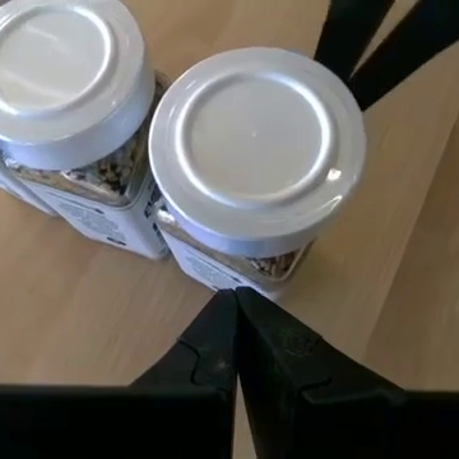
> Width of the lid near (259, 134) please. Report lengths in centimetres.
4.2 centimetres
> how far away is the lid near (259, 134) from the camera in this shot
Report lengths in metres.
0.082 metres
